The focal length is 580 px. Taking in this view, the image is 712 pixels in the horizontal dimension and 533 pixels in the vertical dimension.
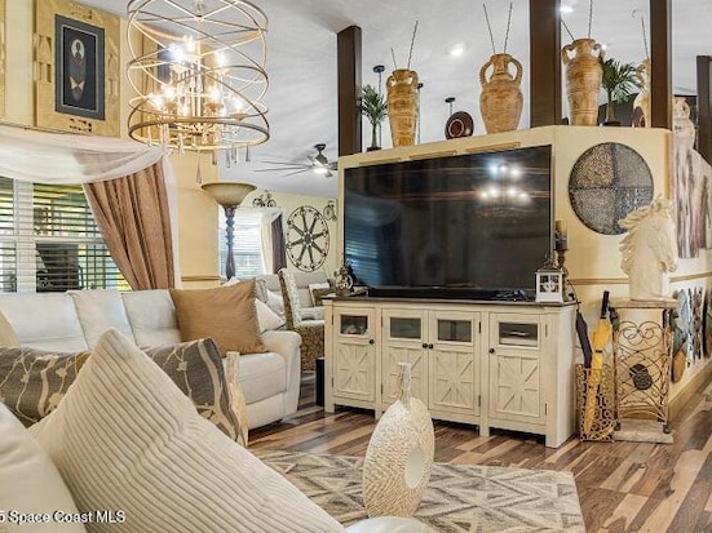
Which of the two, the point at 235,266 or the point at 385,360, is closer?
the point at 385,360

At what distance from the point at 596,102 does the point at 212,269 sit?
341cm

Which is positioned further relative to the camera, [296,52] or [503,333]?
[296,52]

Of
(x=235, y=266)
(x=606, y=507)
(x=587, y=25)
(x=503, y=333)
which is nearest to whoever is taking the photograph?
(x=606, y=507)

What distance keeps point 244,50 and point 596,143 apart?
300 centimetres

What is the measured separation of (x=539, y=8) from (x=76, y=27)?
3318mm

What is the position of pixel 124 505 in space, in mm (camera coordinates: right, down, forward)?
(-255, 264, 649)

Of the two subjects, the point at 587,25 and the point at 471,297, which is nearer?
the point at 471,297

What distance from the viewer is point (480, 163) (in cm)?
419

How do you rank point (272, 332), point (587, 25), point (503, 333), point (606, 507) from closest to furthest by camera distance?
point (606, 507) < point (503, 333) < point (272, 332) < point (587, 25)

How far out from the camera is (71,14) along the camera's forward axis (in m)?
4.21

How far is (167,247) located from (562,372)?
3.11 meters

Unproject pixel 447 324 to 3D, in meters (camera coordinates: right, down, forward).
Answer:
(0.64, 0.41, 4.04)

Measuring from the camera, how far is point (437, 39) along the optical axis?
5290 mm

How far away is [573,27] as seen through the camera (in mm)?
5609

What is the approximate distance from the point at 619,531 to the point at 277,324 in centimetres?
283

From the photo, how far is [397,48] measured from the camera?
17.9ft

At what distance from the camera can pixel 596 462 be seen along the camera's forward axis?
3313 mm

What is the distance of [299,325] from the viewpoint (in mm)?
6032

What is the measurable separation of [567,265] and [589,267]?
0.17m

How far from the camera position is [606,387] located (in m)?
3.91

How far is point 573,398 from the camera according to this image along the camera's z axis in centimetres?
383

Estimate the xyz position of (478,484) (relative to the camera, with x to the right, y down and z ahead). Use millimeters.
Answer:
(632, 1124, 2983)
